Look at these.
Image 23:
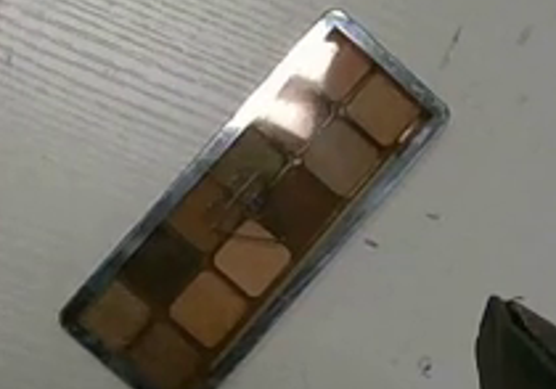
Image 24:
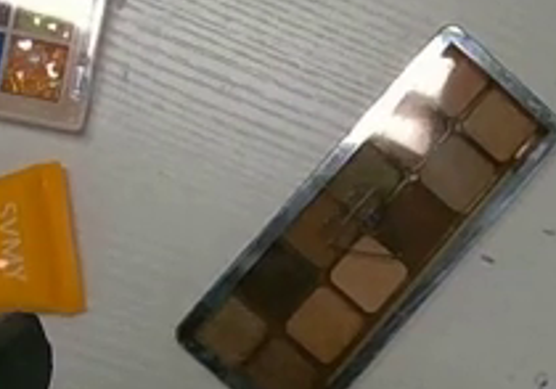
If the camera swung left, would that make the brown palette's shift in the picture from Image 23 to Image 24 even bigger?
Yes

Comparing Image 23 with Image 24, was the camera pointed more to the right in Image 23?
Yes

